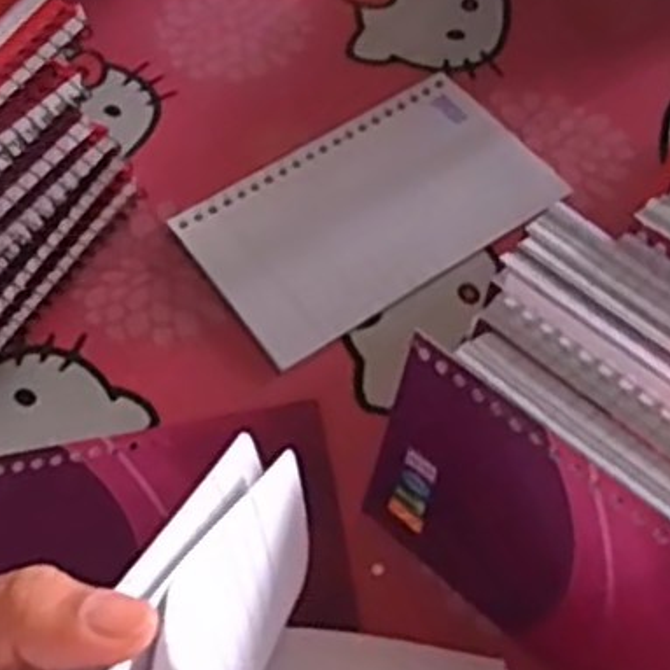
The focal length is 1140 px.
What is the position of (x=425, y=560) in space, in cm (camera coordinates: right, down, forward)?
(2.8, 6.9, 35.3)

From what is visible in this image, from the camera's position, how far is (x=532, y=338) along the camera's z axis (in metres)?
0.305

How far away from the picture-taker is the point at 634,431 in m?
0.289

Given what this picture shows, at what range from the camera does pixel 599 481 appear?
0.938 feet

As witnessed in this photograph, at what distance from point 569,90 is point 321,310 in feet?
0.480

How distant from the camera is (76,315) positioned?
1.338ft

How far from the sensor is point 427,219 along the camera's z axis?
416mm

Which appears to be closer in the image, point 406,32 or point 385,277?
point 385,277

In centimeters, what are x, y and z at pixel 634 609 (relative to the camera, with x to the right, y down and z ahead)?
(7.8, 7.1, 30.0)

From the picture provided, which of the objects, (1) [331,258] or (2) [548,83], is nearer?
(1) [331,258]

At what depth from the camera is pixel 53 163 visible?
1.236 feet

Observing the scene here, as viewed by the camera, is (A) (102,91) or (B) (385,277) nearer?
(B) (385,277)

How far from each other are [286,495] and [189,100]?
0.223 m

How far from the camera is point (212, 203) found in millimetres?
428

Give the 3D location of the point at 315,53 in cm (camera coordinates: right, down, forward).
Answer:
(-0.8, -11.9, 47.7)

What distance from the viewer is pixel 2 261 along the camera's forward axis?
1.240 feet

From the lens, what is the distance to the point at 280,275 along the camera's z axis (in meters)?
0.408

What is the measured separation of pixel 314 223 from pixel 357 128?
5.0cm

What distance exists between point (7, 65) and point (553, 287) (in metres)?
0.181

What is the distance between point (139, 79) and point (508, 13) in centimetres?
16.1
